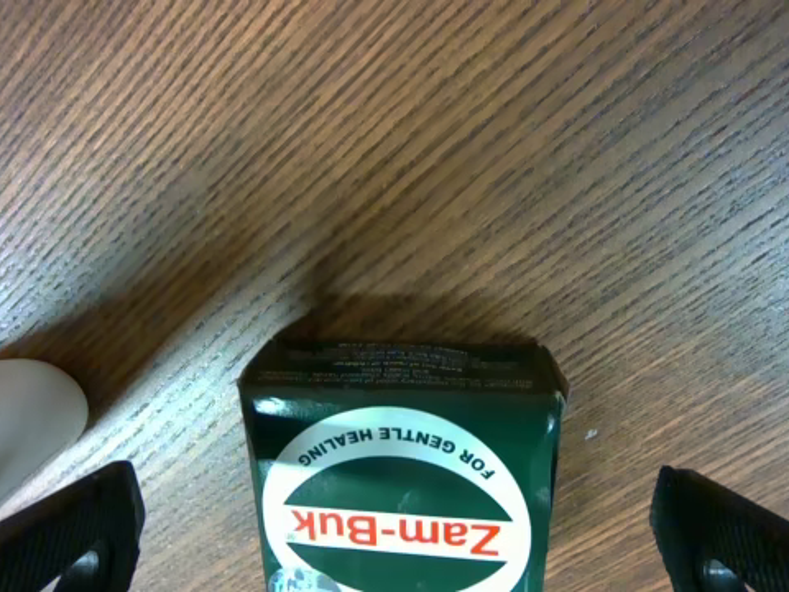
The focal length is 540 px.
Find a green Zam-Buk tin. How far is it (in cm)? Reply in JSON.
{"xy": [403, 433], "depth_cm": 10.5}
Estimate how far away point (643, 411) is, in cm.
13.0
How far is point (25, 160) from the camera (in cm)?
12.3
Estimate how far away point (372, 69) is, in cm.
11.3
